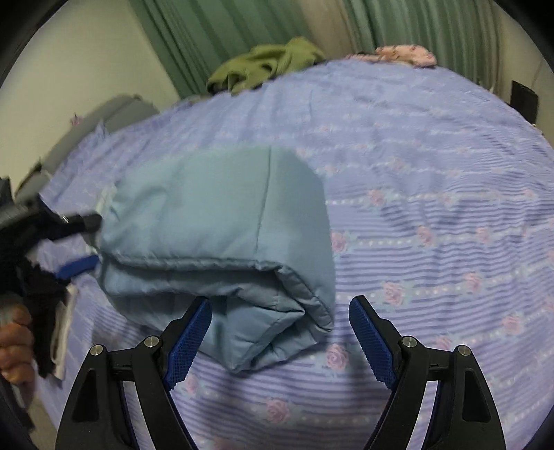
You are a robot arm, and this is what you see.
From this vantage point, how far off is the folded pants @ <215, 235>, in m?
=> About 0.110 m from the camera.
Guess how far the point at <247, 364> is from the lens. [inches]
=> It's 5.1 in away.
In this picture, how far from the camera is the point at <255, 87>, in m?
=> I'd estimate 0.699 m.
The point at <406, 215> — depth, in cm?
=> Depth: 18.3 cm.
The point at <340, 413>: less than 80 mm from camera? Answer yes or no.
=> no
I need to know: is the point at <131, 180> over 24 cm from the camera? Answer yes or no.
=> no
